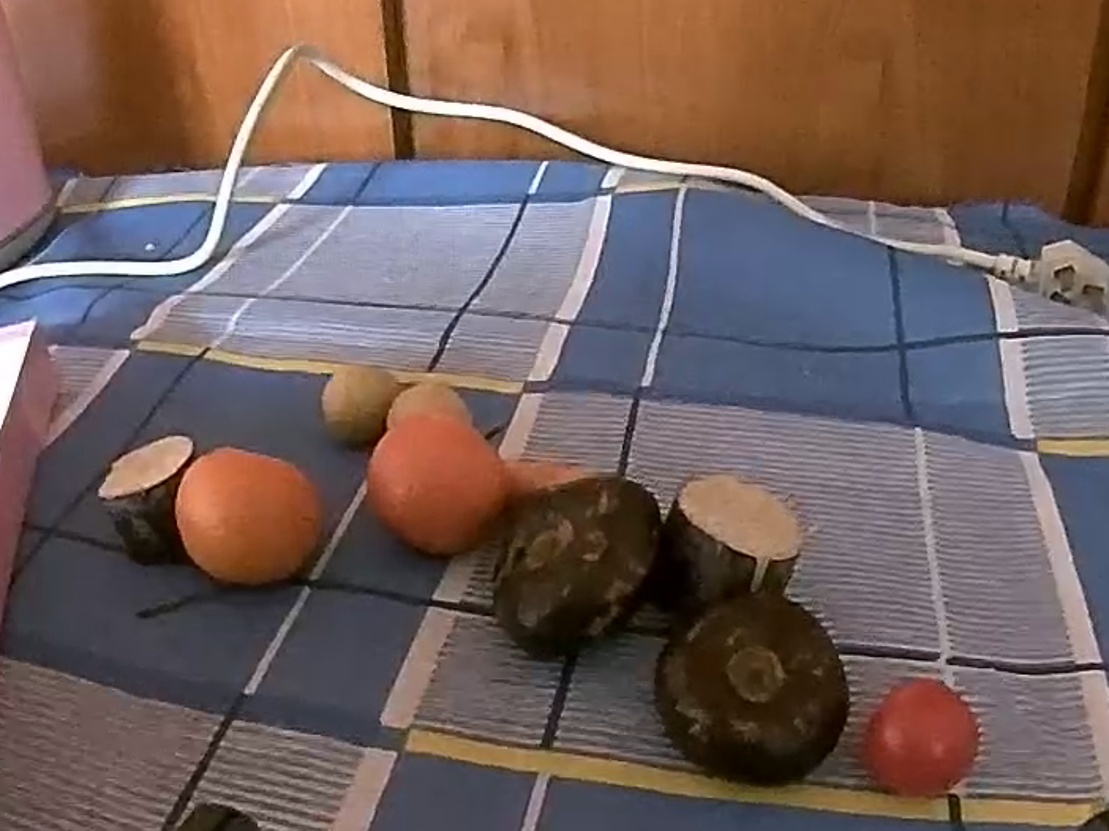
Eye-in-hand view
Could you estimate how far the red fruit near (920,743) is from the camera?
19.2 centimetres
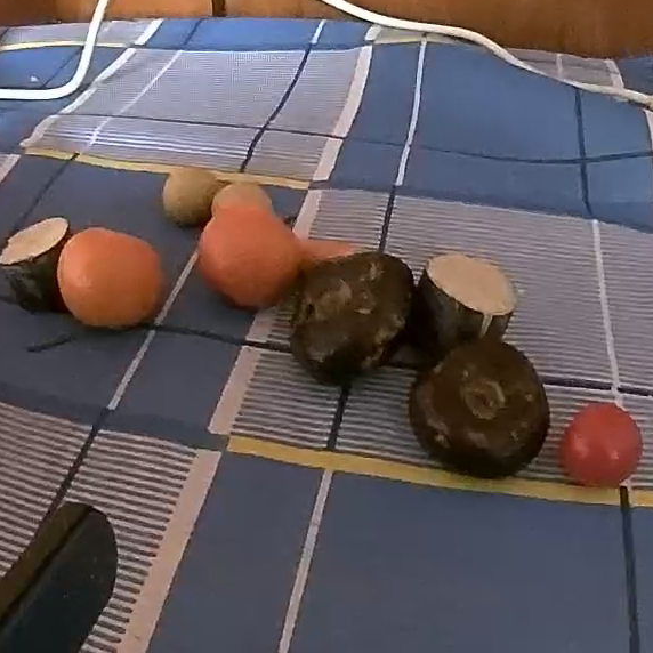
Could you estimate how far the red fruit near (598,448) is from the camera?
19.2 centimetres
